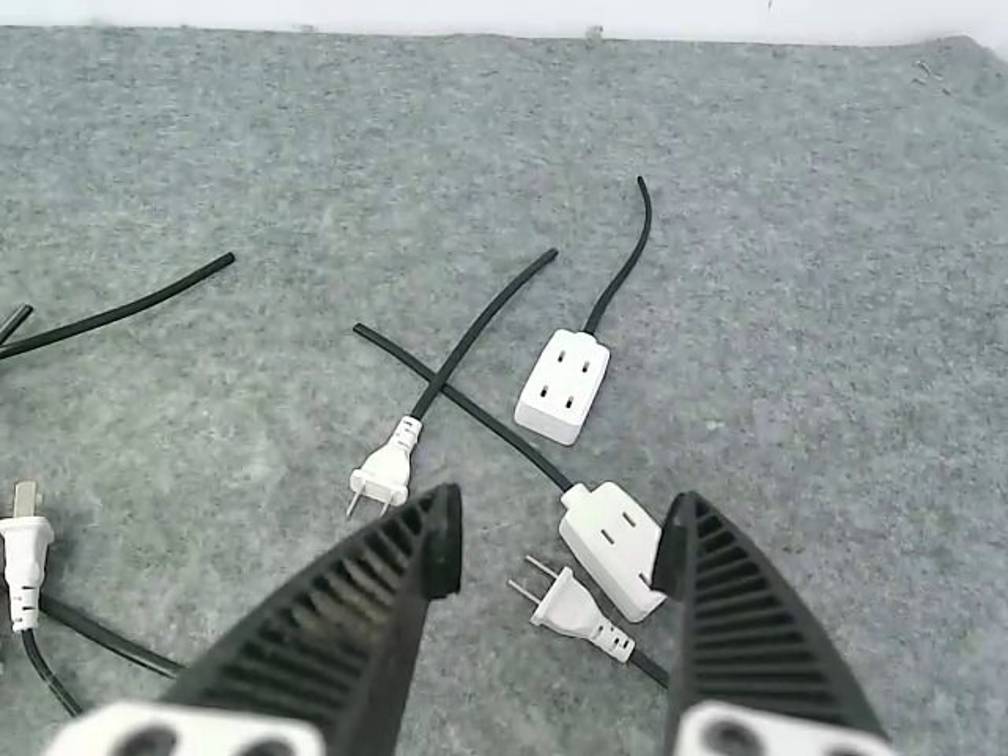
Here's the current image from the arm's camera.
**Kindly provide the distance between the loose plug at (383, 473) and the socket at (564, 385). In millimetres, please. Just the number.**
85

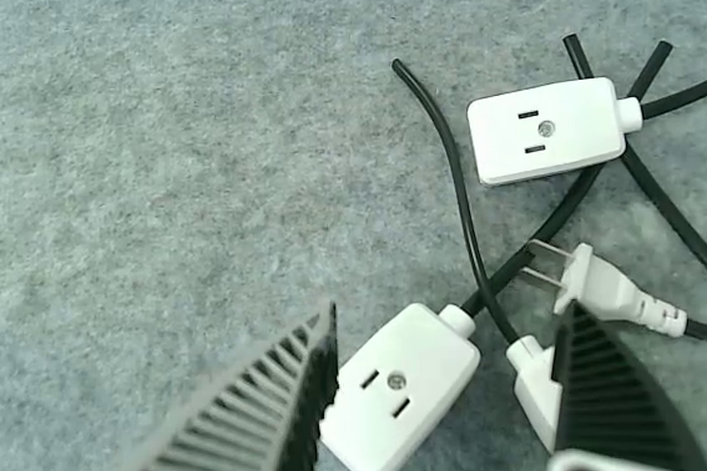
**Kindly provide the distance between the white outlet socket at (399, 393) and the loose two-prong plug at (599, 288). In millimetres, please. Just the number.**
71

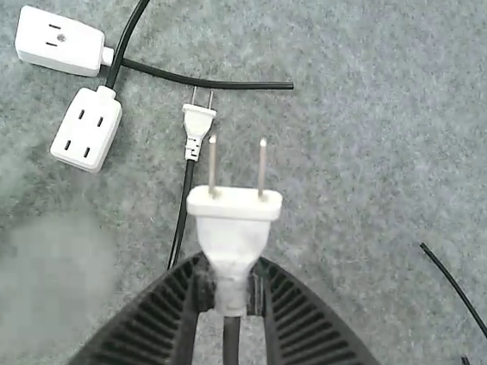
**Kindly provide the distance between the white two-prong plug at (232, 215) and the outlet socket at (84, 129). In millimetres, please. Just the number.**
175

